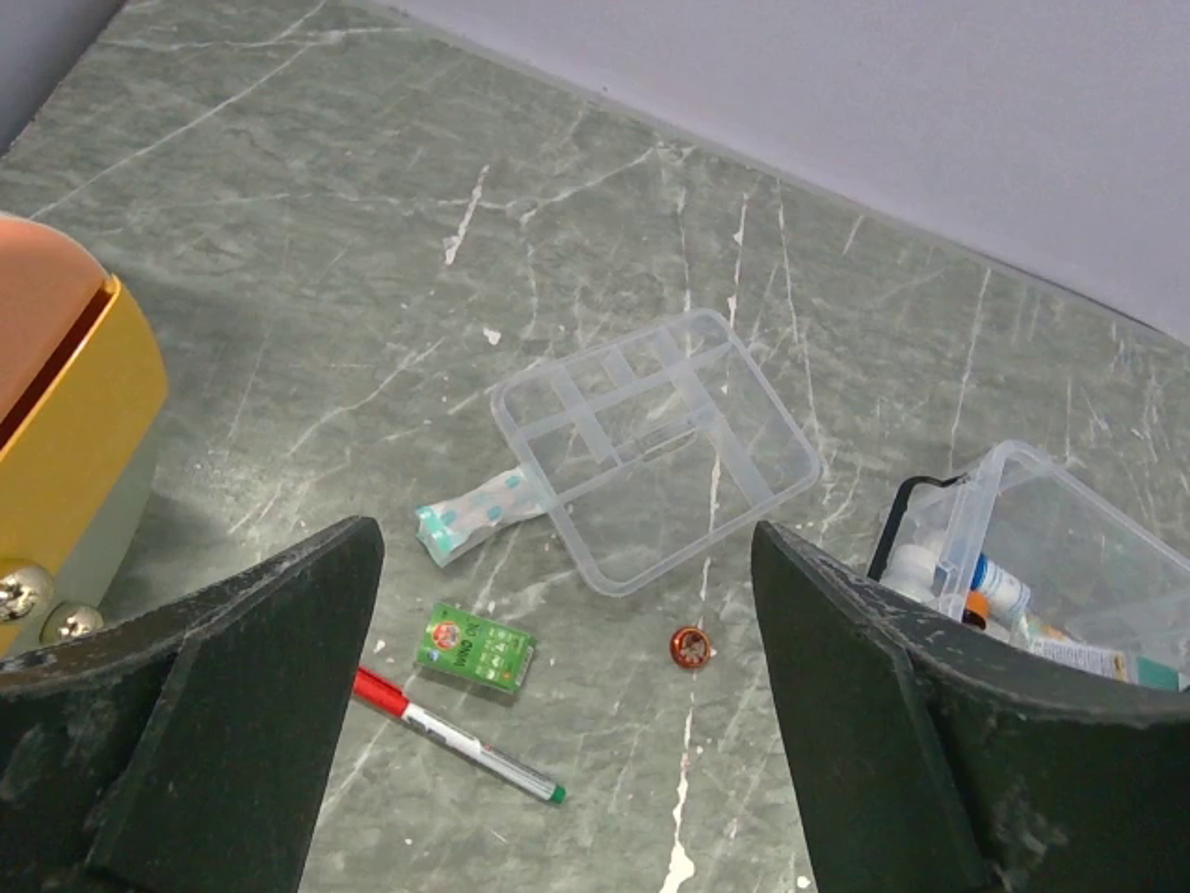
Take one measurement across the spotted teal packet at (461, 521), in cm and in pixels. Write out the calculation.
True span ≈ 8.0 cm
Edges: (420, 543), (531, 485)
Span in pixels = √((531 − 420)² + (543 − 485)²) = 125 px
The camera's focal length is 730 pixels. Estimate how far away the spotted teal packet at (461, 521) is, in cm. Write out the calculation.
Distance = focal length × true span ÷ span in pixels = 730 × 8.0 ÷ 125 = 46.7 cm
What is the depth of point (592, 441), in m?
0.502
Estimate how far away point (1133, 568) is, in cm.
48.5
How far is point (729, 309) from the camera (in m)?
0.592
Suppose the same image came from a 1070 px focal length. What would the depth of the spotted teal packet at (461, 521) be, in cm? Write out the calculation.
Distance = focal length × true span ÷ span in pixels = 1070 × 8.0 ÷ 125 = 68.5 cm
